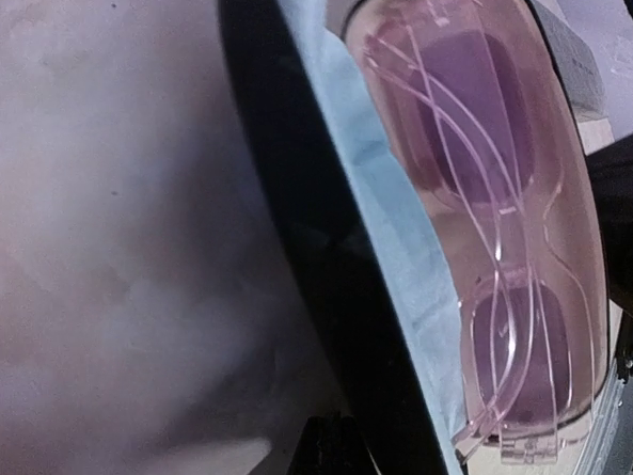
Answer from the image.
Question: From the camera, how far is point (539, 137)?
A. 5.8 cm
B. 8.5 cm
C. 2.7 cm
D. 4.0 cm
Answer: B.

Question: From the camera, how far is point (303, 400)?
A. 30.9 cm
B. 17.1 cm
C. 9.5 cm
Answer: C.

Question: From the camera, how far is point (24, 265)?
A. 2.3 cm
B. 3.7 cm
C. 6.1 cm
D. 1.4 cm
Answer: C.

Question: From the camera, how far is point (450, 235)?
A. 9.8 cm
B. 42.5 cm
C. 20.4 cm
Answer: A.

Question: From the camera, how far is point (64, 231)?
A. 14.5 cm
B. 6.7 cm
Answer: B.

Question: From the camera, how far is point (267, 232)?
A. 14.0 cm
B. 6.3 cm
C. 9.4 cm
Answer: C.

